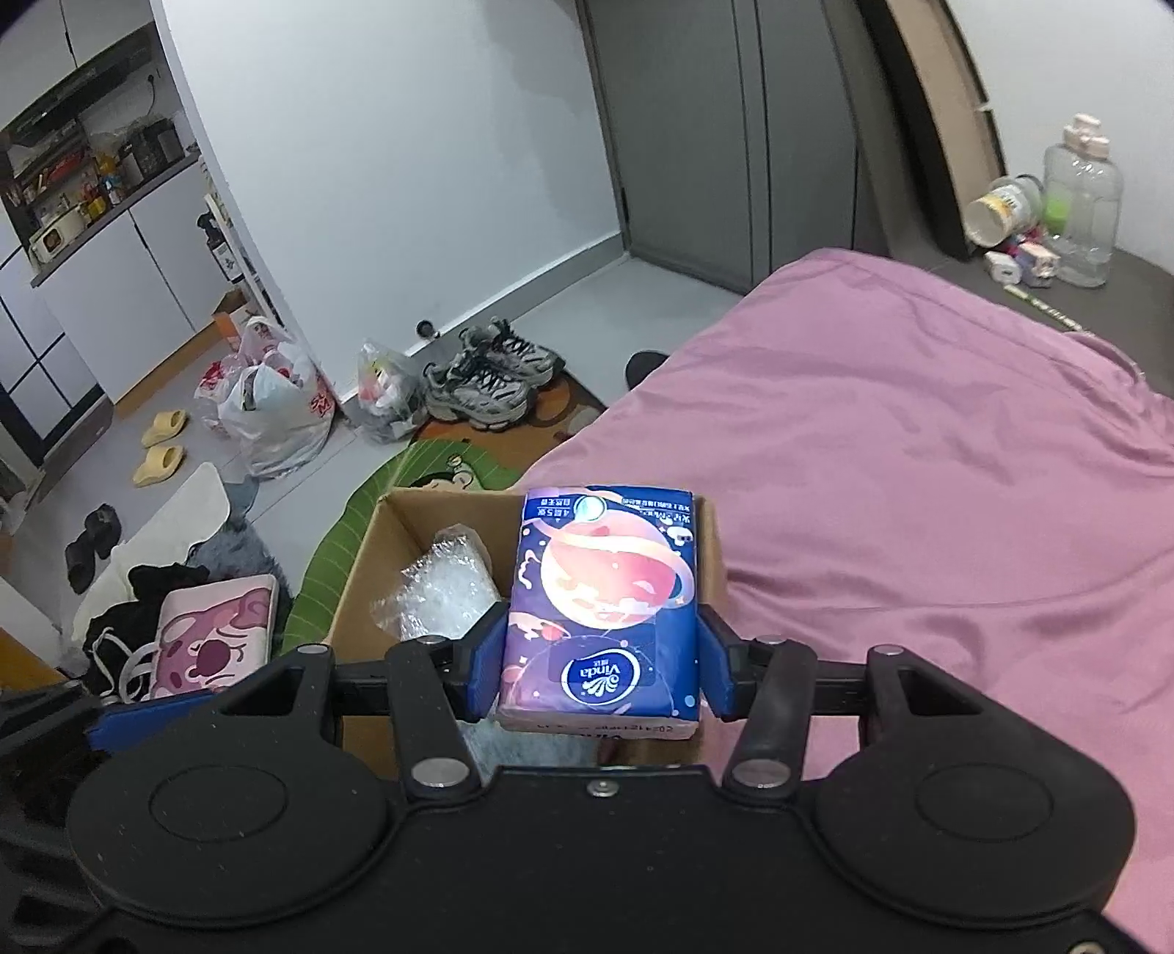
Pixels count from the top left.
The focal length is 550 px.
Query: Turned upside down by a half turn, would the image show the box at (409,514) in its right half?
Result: Yes.
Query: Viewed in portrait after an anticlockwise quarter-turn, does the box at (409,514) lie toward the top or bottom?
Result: Bottom.
